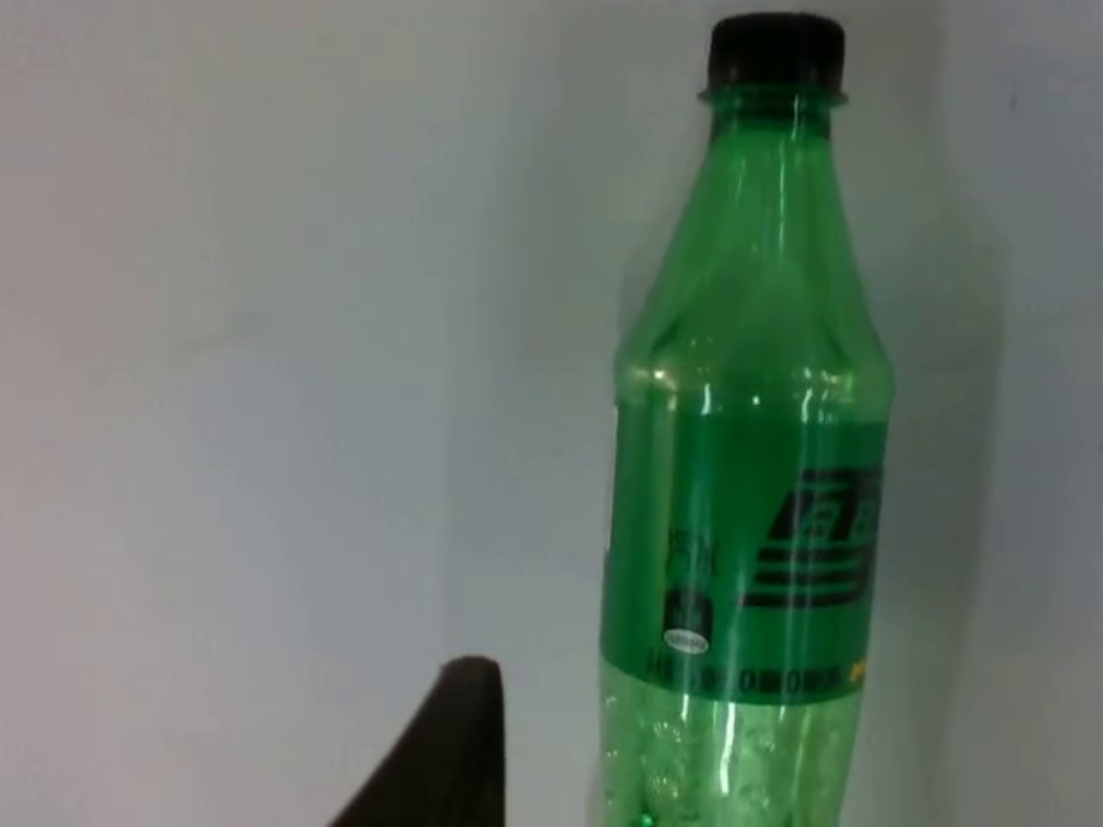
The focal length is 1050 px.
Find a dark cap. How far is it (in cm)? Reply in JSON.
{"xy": [767, 47], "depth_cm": 22.2}
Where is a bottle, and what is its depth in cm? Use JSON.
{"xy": [755, 371], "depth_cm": 21.7}
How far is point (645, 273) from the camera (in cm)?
27.1
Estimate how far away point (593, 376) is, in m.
0.28
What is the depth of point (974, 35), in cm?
25.3
